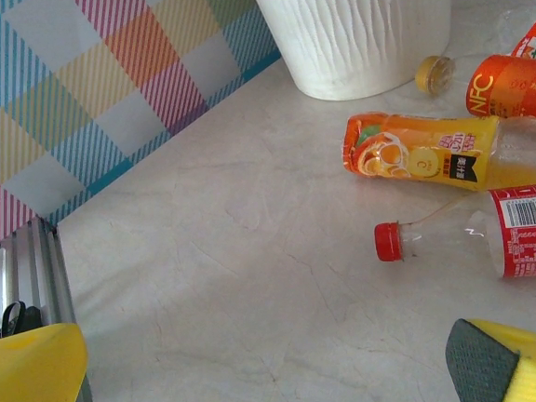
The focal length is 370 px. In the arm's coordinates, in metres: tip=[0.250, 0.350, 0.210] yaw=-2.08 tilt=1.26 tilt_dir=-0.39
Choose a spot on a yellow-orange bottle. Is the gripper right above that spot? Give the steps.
Yellow-orange bottle: at (422, 154)
Spot straight below the gripper: below the image
Offset right in the image ≈ 0.088 m
Offset up in the image ≈ 0.206 m
Image right, in the arm's axes = (cos(yaw), sin(yaw)) = (cos(-2.08), sin(-2.08)) = (-0.487, -0.873)
Image up, in the arm's axes = (-sin(yaw), cos(yaw)) = (0.873, -0.487)
Move = offset right × image right + offset up × image up = 0.088 × (-0.487, -0.873) + 0.206 × (0.873, -0.487) = (0.137, -0.177) m
Goal = tip + move = (0.250, 0.350) + (0.137, -0.177) = (0.387, 0.173) m
Length of the move = √(0.137² + (-0.177)²) = 0.224 m
Lined up (within 0.02 m)? 0.224 ≥ 0.02, so no
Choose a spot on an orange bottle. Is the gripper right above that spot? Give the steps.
Orange bottle: at (516, 86)
Spot straight below the gripper: below the image
Offset right in the image ≈ 0.180 m
Offset up in the image ≈ 0.248 m
Image right, in the arm's axes = (cos(yaw), sin(yaw)) = (cos(-2.08), sin(-2.08)) = (-0.487, -0.873)
Image up, in the arm's axes = (-sin(yaw), cos(yaw)) = (0.873, -0.487)
Move = offset right × image right + offset up × image up = 0.180 × (-0.487, -0.873) + 0.248 × (0.873, -0.487) = (0.129, -0.278) m
Goal = tip + move = (0.250, 0.350) + (0.129, -0.278) = (0.379, 0.072) m
Length of the move = √(0.129² + (-0.278)²) = 0.306 m
Lined up (within 0.02 m)? 0.306 ≥ 0.02, so no
